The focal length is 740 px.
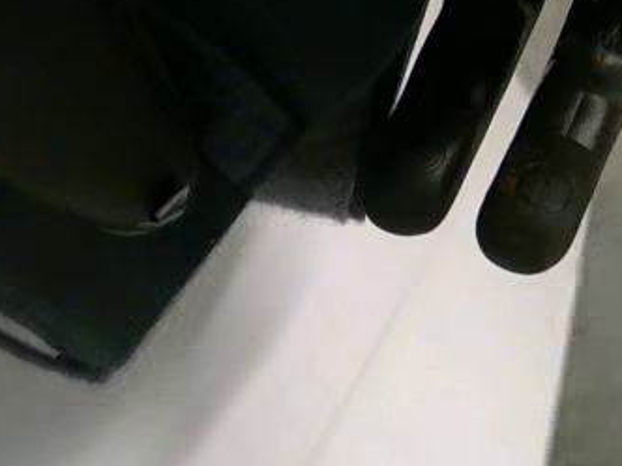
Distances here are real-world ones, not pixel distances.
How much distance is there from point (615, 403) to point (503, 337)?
434 mm

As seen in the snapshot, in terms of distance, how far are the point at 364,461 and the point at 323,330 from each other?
5.6 centimetres

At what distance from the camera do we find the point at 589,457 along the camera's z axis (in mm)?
845

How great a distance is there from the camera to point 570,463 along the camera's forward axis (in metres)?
0.858

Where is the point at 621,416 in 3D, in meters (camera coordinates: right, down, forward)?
(0.338, 0.201, 0.805)

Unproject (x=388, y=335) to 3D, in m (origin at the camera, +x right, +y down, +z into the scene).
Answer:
(0.036, 0.048, 0.346)

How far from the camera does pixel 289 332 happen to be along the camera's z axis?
0.288 metres

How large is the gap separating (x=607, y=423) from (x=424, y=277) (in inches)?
20.89

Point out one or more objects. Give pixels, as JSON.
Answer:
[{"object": "dark cloth", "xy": [25, 272]}]

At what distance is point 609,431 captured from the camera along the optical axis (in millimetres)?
819

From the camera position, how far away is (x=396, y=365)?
1.122 ft

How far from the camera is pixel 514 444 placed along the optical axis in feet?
1.340

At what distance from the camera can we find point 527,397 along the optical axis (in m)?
0.443

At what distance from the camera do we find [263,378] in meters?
0.268
